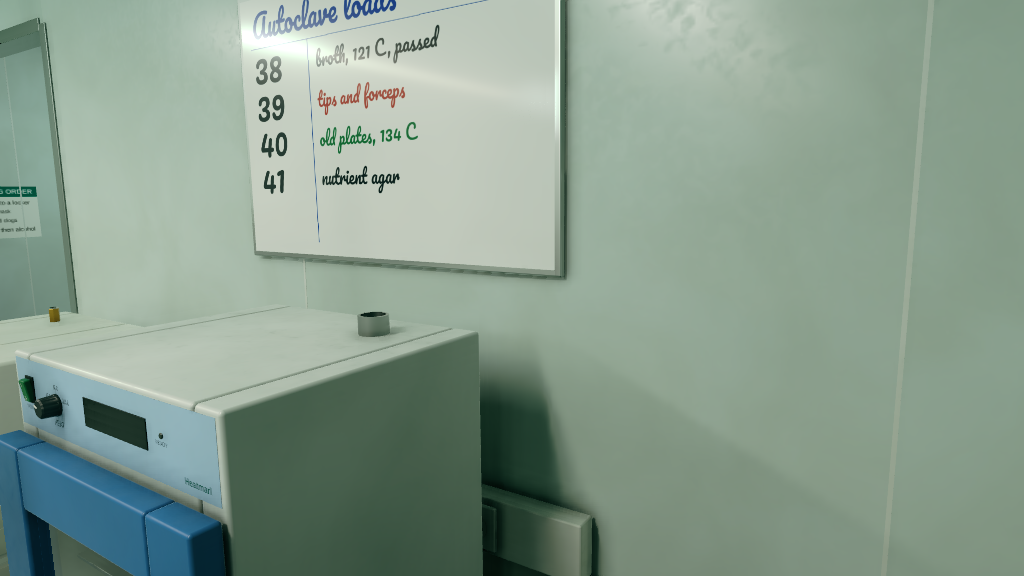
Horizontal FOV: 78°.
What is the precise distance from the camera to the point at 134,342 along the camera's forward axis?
940 millimetres

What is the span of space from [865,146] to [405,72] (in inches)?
30.60

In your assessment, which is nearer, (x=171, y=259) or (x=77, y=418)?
(x=77, y=418)

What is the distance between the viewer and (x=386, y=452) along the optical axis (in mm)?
838

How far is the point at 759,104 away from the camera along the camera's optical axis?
86.8cm

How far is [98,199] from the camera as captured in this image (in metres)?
1.902

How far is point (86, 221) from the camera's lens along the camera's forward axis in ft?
6.434

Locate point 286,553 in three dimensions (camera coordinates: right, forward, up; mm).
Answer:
(-253, 714, -298)

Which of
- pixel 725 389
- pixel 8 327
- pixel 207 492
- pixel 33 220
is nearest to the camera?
pixel 207 492

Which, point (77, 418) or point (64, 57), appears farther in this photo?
point (64, 57)

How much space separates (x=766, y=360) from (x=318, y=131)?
0.973 meters

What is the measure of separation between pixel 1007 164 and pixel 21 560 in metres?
1.358

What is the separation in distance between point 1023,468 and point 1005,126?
40.4cm

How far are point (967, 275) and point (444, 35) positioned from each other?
869 millimetres

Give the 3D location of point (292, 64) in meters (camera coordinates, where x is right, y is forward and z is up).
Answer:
(-0.463, 1.344, 0.472)

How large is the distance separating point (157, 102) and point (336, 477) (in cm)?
135.1

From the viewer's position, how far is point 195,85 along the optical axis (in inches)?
61.59

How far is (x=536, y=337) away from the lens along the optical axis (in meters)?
1.114

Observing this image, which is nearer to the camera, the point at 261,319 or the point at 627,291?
the point at 627,291

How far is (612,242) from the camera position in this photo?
3.322 feet

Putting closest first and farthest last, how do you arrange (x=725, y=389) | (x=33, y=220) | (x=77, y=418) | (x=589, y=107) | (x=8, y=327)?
(x=77, y=418)
(x=725, y=389)
(x=589, y=107)
(x=8, y=327)
(x=33, y=220)

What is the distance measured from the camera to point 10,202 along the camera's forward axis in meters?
3.218

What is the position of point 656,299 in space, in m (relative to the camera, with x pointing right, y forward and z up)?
(0.223, 0.985, -0.018)
